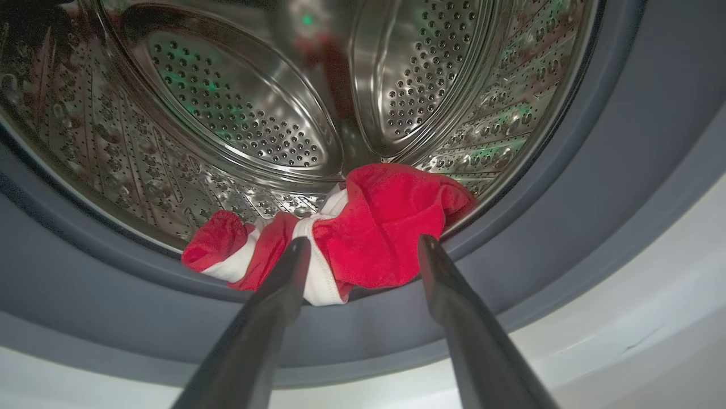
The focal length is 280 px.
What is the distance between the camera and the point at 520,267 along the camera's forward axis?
0.488 feet

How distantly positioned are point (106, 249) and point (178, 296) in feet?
0.18

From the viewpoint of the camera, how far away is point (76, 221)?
0.559 ft

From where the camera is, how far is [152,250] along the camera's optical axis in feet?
0.67

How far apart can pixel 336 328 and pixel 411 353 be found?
2.12 inches

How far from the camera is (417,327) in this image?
0.18m

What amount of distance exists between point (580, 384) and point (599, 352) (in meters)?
0.03

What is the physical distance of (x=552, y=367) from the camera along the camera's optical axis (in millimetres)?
182

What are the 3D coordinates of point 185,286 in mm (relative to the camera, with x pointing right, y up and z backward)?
(-129, -66, -199)

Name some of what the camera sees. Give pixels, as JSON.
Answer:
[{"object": "steel drum", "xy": [227, 113]}, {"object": "clothes", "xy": [391, 209]}, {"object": "grey gasket", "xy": [624, 141]}]

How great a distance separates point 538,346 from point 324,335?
13.7 cm

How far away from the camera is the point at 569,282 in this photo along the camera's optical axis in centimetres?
12.2

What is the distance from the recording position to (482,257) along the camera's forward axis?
17.6cm

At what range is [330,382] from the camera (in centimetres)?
17.6

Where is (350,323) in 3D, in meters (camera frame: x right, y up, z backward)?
(-0.008, -0.090, -0.194)
